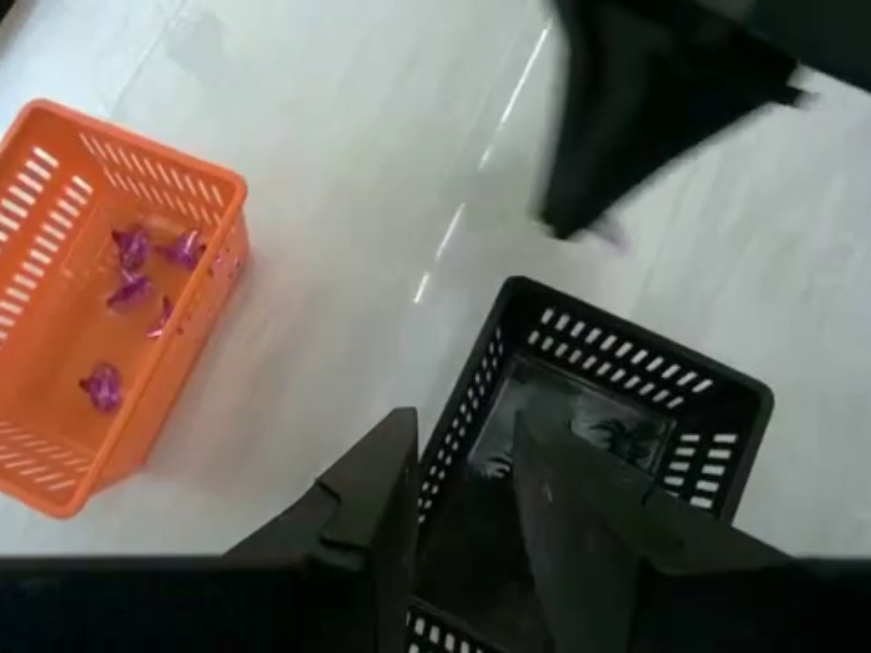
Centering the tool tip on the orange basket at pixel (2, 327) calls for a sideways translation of 20.9 centimeters to the left.
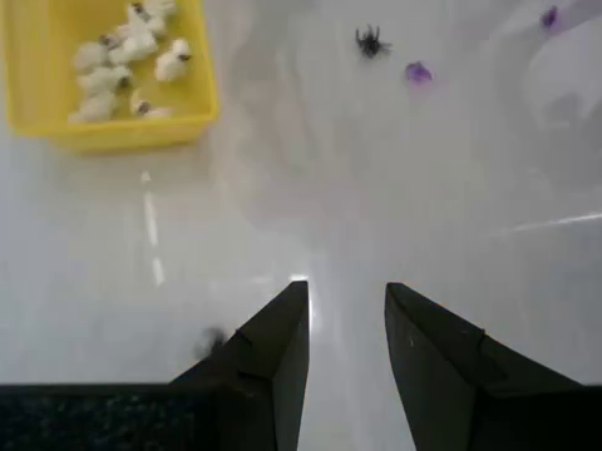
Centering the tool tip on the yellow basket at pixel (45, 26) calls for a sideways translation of 19.2 centimeters to the left.
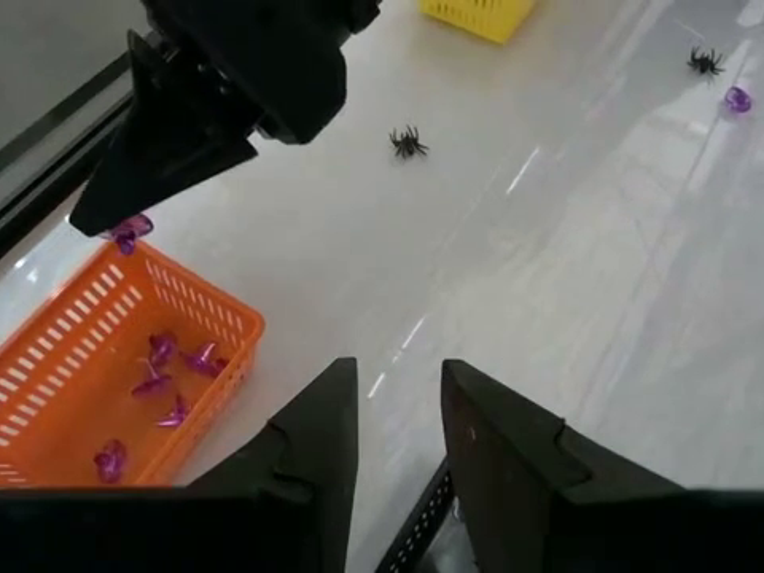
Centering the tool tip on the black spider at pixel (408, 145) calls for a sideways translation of 3.1 centimeters to the right.
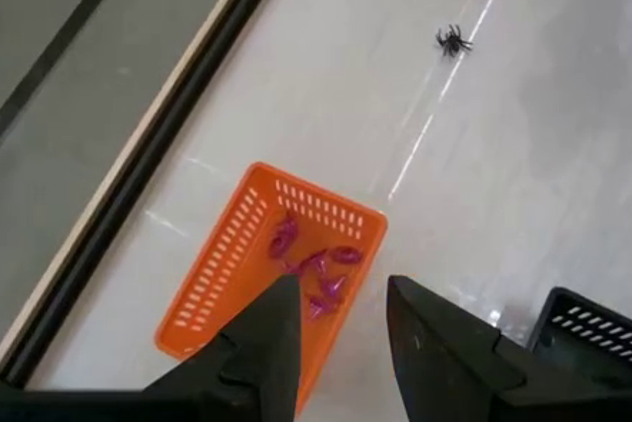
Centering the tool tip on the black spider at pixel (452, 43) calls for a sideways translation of 12.6 centimeters to the right.
